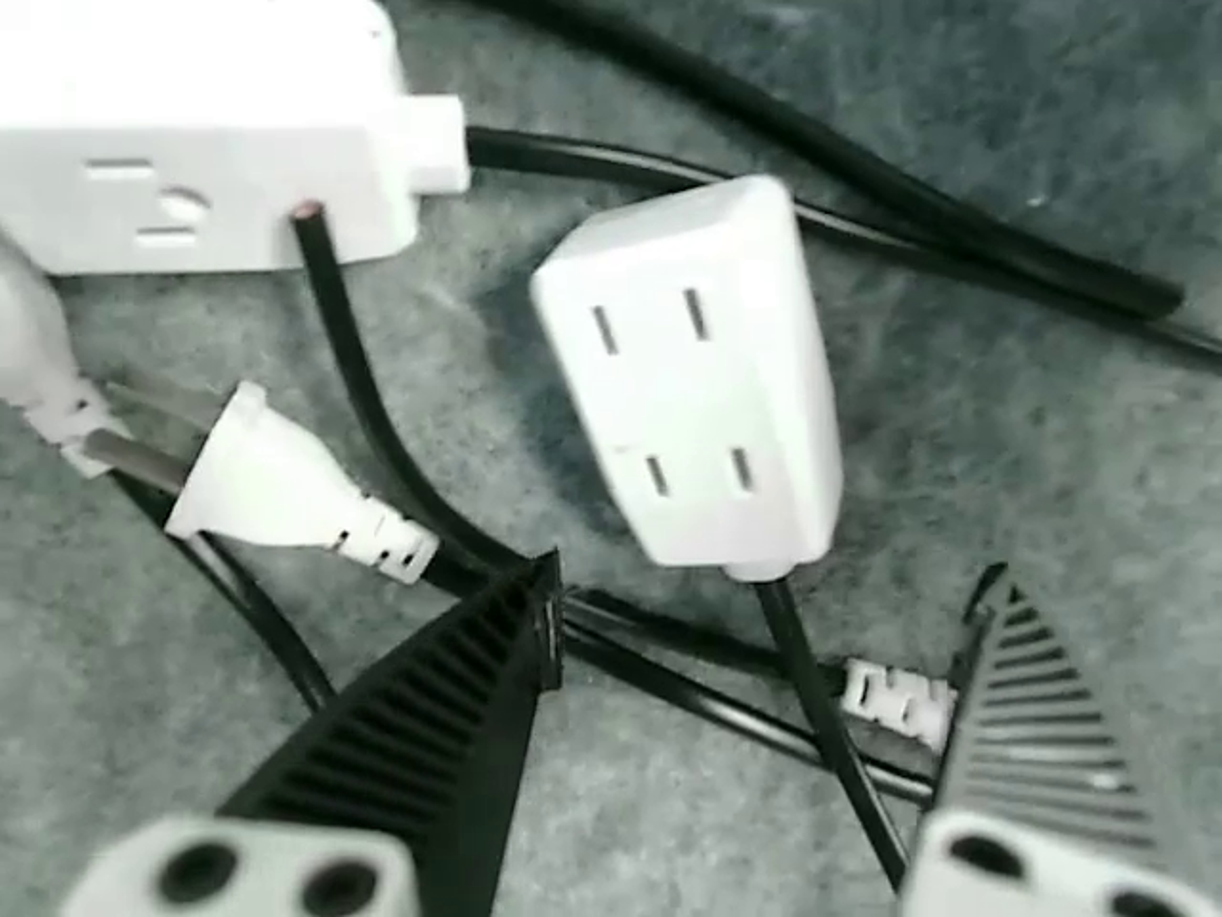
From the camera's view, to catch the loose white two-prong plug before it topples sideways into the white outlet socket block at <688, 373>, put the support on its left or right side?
right
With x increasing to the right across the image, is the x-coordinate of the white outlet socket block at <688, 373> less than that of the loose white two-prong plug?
no
